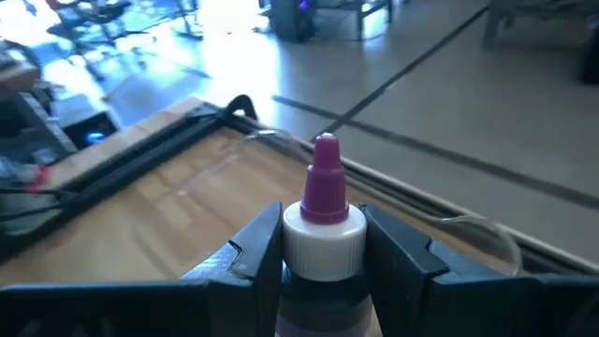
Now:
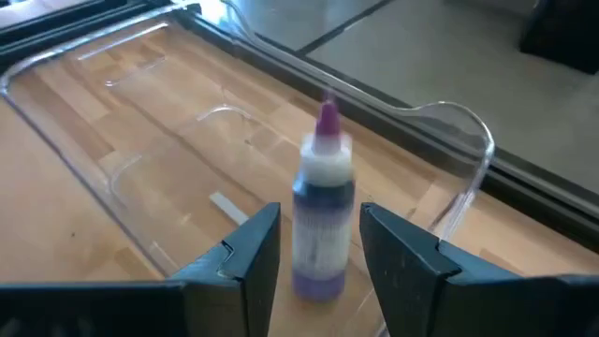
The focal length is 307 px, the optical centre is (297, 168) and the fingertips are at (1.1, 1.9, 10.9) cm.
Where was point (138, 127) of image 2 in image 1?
[215, 230]
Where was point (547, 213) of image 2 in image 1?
out of view
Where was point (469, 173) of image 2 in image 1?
[506, 257]
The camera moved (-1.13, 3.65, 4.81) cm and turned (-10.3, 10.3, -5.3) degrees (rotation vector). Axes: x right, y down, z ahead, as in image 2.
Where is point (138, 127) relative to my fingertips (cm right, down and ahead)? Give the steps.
In image 1: (215, 230)
Lens distortion: small
With the camera's turn undone = (215, 230) rotated by (10.3, -10.3, 5.3) degrees = (151, 165)
Disparity in y = 165 - 127 = 38 px
Pixels from centre = 165 - 168 = -3 px
Depth = (focal length * move down - pixels from centre * move ahead) / disparity = (307 * 3.65 - (-3) * 4.81) / 38 = (1120.55 - (-14.43)) / 38 = 1134.98 / 38 = 29.9 cm
Right of the camera = (x - centre x) * depth / focal length = (138 - 297) * 29.9 / 307 = -15.5 cm
Down from the camera = (y - centre y) * depth / focal length = (127 - 168) * 29.9 / 307 = -4.0 cm
Offset = (right, down, depth) - fingertips = (-15.5, -4.0, 29.9) - (1.1, 1.9, 10.9) = (-16.6, -5.9, 19.0) cm
If I closed now, would that point be between the fingertips? no
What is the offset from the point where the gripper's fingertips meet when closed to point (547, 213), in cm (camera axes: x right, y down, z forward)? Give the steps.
In image 1: out of view, so can't triangulate
Estimated depth: about 24.7 cm
Right of the camera: about 20.4 cm
Down from the camera: about 3.7 cm
Offset = (right, down, depth) - fingertips = (20.4, 3.7, 24.7) - (1.1, 1.9, 10.9) = (19.3, 1.8, 13.8) cm
If I closed now, would that point be between the fingertips? no
